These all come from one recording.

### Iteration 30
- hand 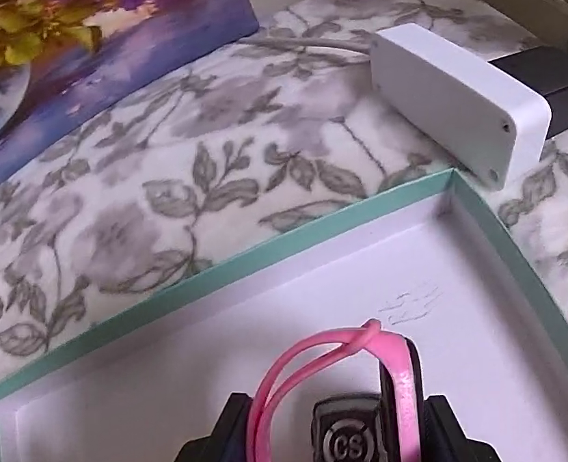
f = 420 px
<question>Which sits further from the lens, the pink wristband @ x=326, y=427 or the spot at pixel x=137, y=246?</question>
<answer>spot at pixel x=137, y=246</answer>

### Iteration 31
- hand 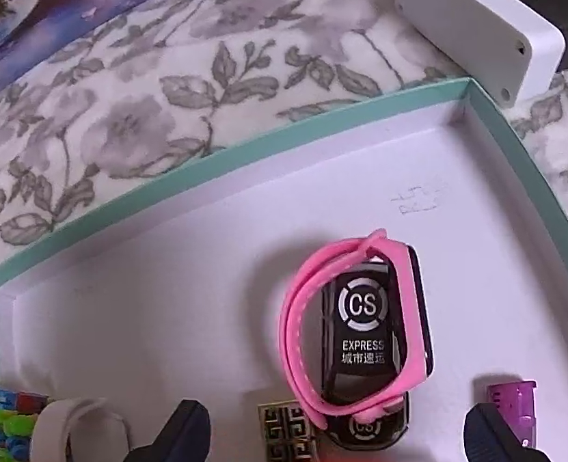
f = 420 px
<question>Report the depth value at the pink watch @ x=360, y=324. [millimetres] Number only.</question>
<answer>140</answer>

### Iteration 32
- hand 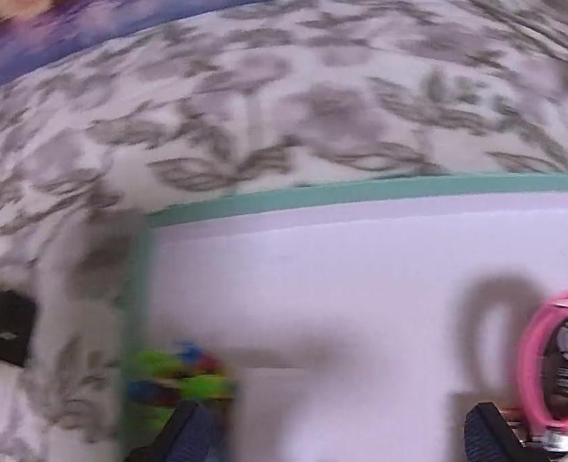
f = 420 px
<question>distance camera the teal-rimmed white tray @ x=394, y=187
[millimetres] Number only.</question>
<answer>198</answer>

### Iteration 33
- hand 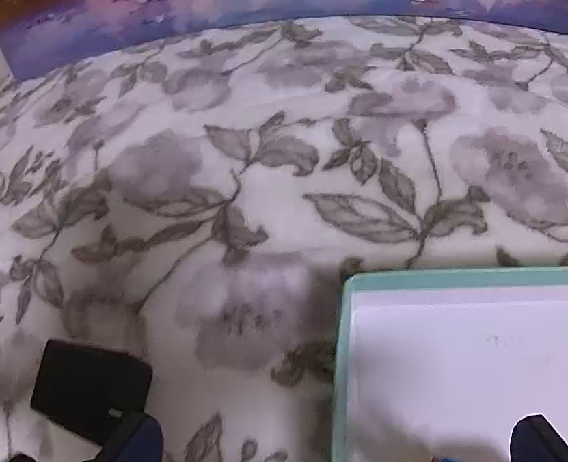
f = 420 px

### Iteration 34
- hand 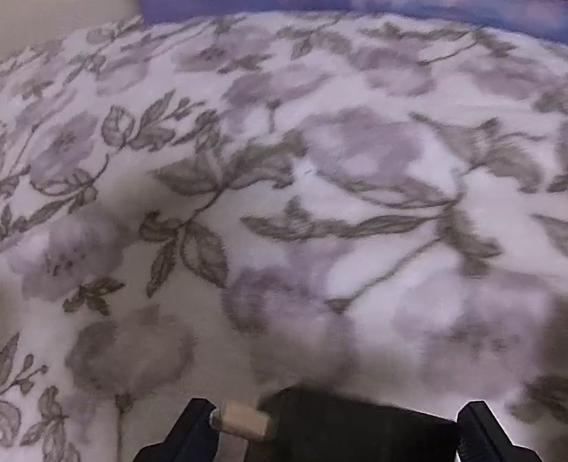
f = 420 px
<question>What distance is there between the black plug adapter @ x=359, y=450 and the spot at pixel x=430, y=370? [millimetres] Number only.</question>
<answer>68</answer>
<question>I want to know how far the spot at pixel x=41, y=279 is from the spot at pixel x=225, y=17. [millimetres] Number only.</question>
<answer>257</answer>
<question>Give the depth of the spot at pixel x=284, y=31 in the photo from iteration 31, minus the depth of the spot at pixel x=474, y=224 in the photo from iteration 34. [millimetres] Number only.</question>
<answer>80</answer>
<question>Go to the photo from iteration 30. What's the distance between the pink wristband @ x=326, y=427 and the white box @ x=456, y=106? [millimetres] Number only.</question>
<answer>161</answer>

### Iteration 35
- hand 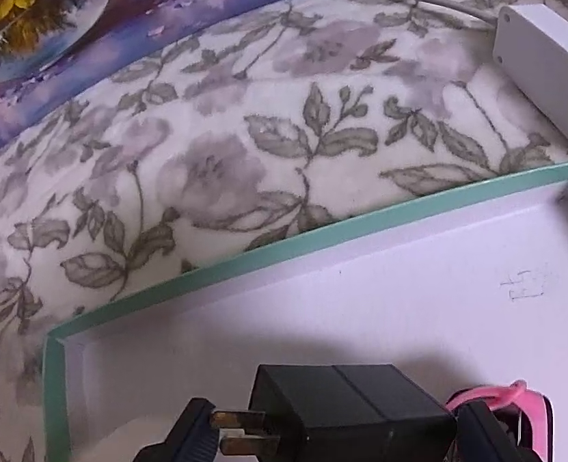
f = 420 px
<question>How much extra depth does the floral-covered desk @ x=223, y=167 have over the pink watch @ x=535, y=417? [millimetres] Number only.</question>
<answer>135</answer>
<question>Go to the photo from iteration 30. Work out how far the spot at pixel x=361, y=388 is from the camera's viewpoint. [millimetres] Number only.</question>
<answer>161</answer>
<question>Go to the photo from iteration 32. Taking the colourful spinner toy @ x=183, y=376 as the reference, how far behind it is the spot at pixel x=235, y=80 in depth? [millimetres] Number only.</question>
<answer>139</answer>
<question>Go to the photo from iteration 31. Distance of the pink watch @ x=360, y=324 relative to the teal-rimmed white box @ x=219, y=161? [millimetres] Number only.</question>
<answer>99</answer>
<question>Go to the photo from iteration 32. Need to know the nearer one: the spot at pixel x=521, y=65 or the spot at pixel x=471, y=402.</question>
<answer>spot at pixel x=471, y=402</answer>
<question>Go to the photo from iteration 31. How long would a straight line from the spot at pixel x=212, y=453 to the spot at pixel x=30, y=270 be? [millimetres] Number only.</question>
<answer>144</answer>
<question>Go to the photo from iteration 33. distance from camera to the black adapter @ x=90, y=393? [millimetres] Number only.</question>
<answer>157</answer>
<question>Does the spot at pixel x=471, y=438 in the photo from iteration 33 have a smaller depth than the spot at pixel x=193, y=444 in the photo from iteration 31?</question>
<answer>no</answer>
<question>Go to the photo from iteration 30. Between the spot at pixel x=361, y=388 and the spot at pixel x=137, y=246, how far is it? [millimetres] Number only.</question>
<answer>159</answer>
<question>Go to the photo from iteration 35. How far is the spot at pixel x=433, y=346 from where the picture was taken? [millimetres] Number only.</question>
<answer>166</answer>
